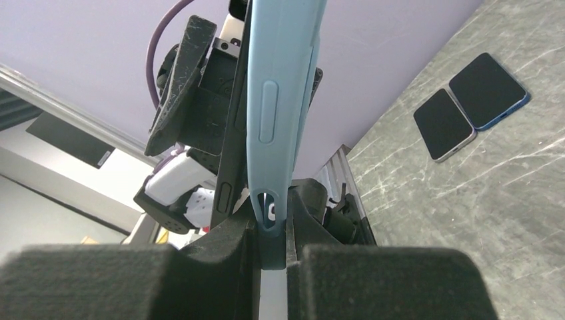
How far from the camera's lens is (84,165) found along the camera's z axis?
303.1cm

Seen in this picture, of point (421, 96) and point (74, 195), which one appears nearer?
point (421, 96)

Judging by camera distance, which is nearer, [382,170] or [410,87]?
[382,170]

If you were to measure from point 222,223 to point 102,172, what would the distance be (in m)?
3.56

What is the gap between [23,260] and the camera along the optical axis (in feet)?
0.11

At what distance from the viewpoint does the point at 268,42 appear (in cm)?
6.0

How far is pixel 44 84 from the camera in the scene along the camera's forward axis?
68.1 centimetres

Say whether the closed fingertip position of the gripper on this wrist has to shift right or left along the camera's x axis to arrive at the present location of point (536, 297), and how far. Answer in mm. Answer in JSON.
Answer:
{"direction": "right", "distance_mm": 221}

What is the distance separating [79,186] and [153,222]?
2599mm

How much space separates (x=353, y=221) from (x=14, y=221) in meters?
3.37

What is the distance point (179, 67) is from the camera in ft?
0.67

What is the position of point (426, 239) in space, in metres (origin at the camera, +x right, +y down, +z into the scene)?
(0.183, 0.106, 0.378)

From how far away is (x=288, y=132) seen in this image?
0.244 ft

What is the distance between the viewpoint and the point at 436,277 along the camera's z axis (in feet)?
0.10

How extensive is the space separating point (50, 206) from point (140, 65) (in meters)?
3.08

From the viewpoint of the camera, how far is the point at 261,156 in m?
0.08

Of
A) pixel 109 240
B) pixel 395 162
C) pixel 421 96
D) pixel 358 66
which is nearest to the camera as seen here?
pixel 395 162

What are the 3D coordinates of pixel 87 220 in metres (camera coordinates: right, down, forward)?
(-2.068, 0.636, 2.957)

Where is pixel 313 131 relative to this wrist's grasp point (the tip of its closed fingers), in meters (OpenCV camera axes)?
(0.071, -0.087, 0.588)

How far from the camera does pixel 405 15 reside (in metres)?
0.60

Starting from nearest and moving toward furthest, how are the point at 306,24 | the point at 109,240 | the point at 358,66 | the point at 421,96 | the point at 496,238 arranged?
the point at 306,24 → the point at 496,238 → the point at 421,96 → the point at 358,66 → the point at 109,240

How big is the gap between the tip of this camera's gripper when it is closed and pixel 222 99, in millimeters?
128

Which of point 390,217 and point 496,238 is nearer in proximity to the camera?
point 496,238

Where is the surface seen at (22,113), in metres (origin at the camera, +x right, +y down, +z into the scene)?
(-2.840, -0.482, 3.066)

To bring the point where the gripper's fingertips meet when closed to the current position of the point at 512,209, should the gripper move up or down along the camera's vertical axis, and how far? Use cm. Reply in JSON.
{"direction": "down", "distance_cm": 3.5}

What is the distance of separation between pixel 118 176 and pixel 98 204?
34.4 centimetres

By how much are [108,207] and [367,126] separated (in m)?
3.15
